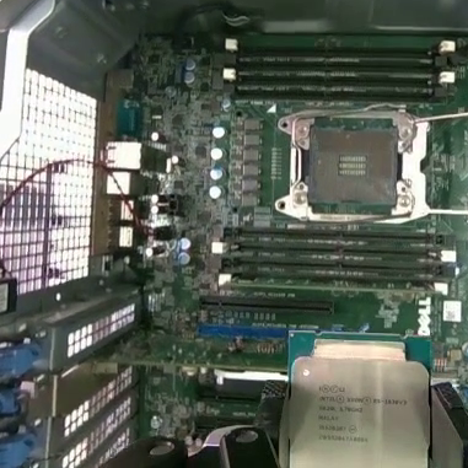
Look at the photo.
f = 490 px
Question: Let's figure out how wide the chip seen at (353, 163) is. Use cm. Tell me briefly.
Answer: 5.9 cm wide.

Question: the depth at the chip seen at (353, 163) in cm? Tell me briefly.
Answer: Close to 32.4 cm.

